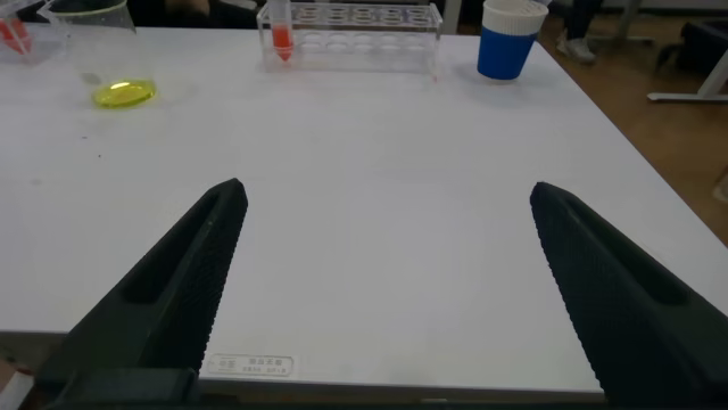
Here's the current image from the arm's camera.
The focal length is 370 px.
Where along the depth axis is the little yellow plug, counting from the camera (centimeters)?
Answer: No little yellow plug visible.
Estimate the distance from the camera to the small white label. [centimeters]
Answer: 22.1 cm.
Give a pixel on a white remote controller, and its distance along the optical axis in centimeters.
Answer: No white remote controller visible.
